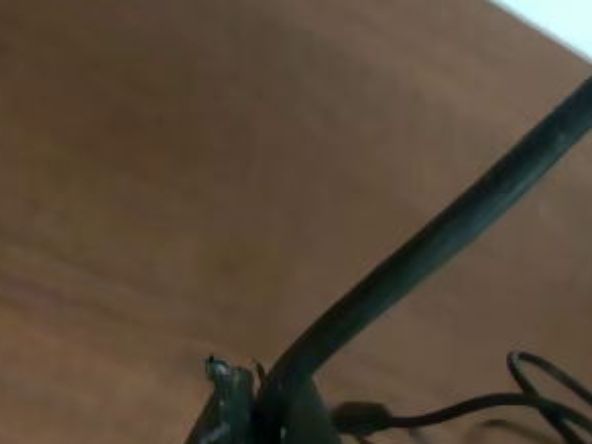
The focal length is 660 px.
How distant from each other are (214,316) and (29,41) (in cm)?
20.3

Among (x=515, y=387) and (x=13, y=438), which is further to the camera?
(x=515, y=387)

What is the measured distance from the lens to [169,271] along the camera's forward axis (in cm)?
39.1

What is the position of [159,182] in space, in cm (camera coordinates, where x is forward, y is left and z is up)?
(40.5, 8.4, 2.5)

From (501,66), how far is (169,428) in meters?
0.42

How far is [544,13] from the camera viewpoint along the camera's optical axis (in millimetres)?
619

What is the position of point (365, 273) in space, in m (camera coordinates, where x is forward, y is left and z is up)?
(0.451, -0.046, -0.034)

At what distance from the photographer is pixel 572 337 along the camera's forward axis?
0.52m

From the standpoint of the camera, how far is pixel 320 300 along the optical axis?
1.408ft

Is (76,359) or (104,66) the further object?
(104,66)

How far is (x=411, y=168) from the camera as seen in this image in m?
0.50

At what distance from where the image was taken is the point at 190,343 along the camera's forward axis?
1.254 ft

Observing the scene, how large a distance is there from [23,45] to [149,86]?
0.08 m

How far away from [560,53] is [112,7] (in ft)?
1.43

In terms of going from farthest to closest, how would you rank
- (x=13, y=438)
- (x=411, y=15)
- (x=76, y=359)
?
1. (x=411, y=15)
2. (x=76, y=359)
3. (x=13, y=438)

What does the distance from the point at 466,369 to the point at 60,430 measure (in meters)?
0.27

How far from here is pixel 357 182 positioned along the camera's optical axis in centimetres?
47.4

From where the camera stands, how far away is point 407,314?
1.500ft

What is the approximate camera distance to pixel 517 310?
0.50 meters

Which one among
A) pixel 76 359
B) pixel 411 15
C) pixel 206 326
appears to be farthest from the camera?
pixel 411 15

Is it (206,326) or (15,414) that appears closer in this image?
(15,414)

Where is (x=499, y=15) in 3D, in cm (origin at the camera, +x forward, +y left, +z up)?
(61.6, -19.3, 19.6)

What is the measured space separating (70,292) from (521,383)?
1.041ft
